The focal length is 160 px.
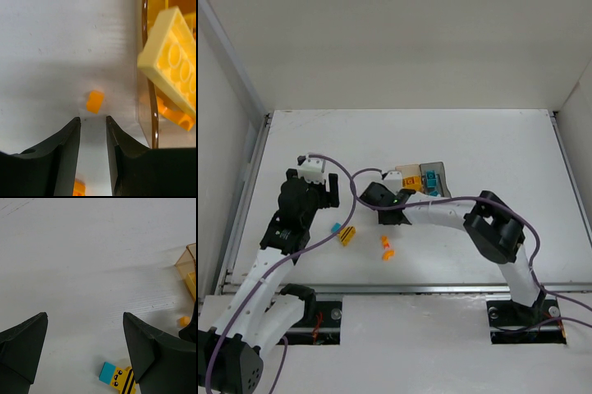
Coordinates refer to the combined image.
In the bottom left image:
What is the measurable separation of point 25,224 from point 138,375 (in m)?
0.461

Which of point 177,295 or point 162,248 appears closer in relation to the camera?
point 177,295

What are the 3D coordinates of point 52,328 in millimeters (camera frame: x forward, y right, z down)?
(324, -95, 66)

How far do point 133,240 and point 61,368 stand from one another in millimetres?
330

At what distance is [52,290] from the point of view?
353 millimetres

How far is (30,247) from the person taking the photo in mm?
396

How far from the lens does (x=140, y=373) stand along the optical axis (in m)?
0.099

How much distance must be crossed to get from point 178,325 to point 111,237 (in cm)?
25.2

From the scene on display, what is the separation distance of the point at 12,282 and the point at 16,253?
0.081 metres

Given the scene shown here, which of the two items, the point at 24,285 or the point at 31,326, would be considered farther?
the point at 24,285

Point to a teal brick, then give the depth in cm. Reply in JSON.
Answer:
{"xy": [106, 371], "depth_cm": 26.7}

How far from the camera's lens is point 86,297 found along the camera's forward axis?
346 millimetres

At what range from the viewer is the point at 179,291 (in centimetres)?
34.8

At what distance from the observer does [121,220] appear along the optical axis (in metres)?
0.419

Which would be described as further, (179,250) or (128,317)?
(179,250)

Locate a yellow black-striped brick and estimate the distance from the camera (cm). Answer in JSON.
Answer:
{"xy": [123, 380], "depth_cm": 26.1}

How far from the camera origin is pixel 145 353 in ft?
0.299

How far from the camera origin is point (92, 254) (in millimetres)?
384

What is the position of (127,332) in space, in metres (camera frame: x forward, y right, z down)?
(0.135, 0.024, 0.031)
